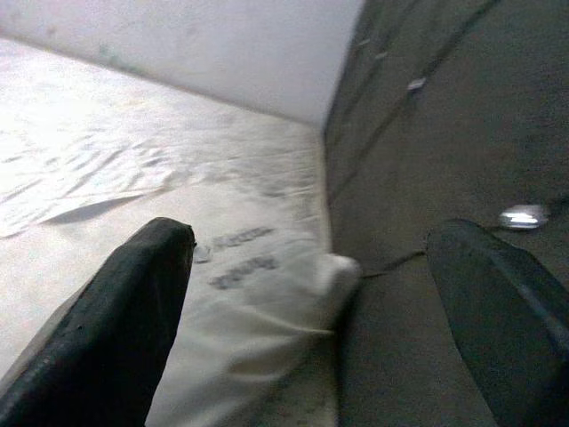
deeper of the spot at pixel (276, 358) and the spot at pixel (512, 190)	spot at pixel (276, 358)
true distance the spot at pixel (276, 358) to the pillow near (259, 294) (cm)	6.2
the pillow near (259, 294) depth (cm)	35.8
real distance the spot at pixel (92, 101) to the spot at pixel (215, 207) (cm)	75.2
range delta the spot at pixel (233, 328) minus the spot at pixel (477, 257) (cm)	24.0
